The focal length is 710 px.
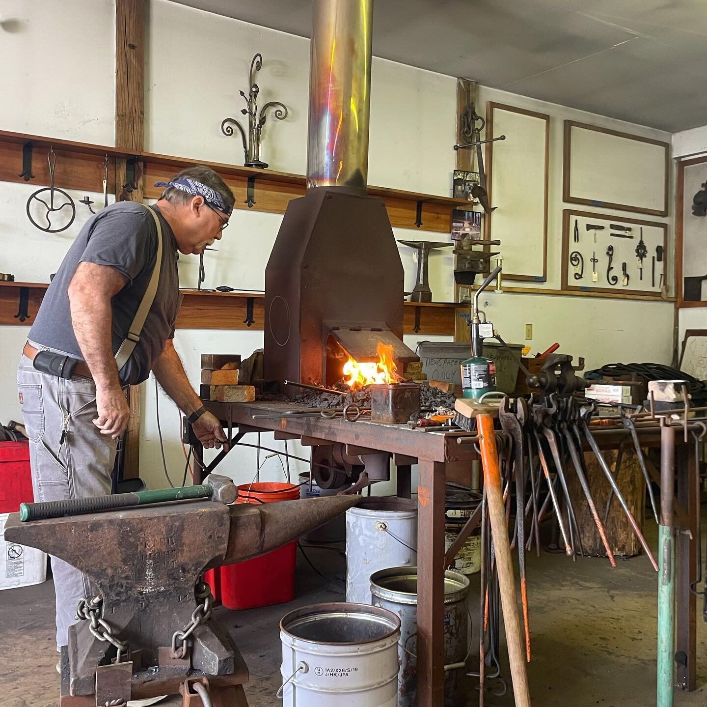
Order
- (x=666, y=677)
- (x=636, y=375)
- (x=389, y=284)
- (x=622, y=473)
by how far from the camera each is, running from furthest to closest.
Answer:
1. (x=636, y=375)
2. (x=622, y=473)
3. (x=389, y=284)
4. (x=666, y=677)

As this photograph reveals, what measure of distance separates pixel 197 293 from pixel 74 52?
1443mm

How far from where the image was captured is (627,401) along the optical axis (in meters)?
2.22

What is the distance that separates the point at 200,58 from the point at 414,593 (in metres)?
3.40

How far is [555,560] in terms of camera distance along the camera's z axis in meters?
3.77

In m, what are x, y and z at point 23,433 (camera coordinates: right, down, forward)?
(-1.62, 0.39, 3.49)

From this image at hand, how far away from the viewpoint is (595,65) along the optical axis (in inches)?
195

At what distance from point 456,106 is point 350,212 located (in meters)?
2.50

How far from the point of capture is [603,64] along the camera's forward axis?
4949 mm

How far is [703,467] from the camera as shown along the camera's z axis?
509 centimetres

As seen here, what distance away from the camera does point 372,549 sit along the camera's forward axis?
8.10ft

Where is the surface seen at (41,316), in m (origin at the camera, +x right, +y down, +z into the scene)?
(-0.93, -0.11, 2.11)

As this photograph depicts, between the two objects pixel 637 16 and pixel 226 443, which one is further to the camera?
pixel 637 16

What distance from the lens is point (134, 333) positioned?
7.08 ft

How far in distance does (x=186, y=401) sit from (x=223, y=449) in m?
0.80

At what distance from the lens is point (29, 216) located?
372cm

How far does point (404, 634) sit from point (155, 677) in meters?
0.97

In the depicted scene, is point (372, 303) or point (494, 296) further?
point (494, 296)

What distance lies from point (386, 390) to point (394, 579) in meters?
0.66

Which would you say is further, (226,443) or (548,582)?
(548,582)

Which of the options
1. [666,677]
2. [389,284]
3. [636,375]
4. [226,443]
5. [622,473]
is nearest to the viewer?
[666,677]

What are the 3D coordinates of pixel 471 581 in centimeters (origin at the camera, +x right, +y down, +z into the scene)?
(58, 112, 349)

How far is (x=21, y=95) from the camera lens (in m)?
3.72
